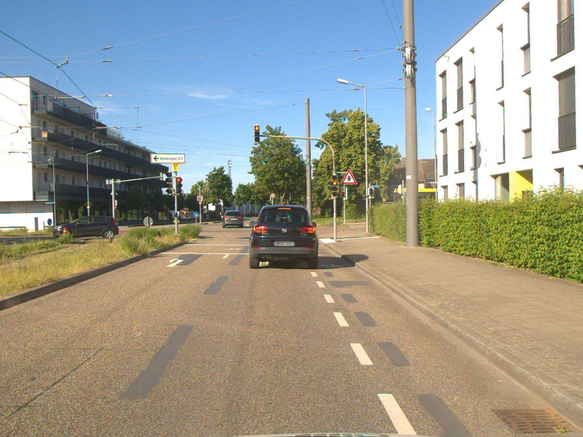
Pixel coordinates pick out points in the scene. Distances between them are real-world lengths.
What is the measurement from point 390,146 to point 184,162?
1447 inches

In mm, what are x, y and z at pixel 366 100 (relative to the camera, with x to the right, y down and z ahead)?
(4461, -6682, 34799)

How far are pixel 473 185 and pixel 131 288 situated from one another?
19.1 m

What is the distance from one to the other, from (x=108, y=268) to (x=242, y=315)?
741cm

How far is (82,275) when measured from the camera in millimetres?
13130

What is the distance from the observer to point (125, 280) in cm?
1292

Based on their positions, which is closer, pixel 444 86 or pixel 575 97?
pixel 575 97

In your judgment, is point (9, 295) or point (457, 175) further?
point (457, 175)

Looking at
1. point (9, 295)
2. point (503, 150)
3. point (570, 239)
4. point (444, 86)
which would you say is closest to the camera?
point (9, 295)

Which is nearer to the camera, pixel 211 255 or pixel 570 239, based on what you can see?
pixel 570 239

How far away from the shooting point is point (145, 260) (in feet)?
59.6

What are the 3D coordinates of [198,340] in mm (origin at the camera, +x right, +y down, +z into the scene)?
(-1091, 1367, 6981)

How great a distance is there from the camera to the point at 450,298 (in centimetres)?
951

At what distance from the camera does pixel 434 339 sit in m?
7.06

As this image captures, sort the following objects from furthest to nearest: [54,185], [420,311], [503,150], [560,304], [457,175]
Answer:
[54,185]
[457,175]
[503,150]
[420,311]
[560,304]

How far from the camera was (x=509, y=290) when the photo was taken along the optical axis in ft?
32.6

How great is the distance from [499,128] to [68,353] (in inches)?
816

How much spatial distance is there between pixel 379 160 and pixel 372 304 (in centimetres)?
5404

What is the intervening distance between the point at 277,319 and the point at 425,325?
6.80 feet

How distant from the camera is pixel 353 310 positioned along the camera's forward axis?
30.2 ft

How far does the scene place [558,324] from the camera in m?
7.10

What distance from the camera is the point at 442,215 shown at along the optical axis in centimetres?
1909

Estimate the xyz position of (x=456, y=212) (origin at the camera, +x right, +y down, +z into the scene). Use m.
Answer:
(5.06, -0.16, 17.89)
